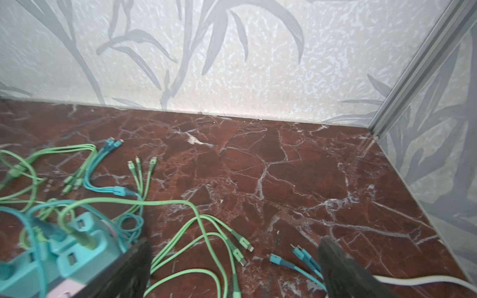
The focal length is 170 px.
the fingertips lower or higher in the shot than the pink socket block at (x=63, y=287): Higher.
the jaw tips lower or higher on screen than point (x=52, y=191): Lower.
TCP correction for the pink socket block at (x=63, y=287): Left by 18.8cm / down by 12.7cm.
